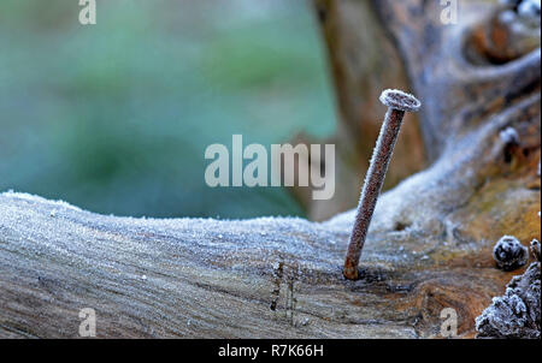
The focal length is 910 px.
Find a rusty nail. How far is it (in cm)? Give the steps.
Position in the image: (377, 171)
Endpoints: (346, 277), (401, 91)
Size in the image = sqrt((401 - 346)^2 + (277 - 91)^2) = 194 px
True size ≈ 5.5 cm
Distance = focal length * true size / size in the image = 910 * 5.5 / 194 = 25.8 cm
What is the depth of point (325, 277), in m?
0.268
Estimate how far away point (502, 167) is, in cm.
32.7
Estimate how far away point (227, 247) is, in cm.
26.9
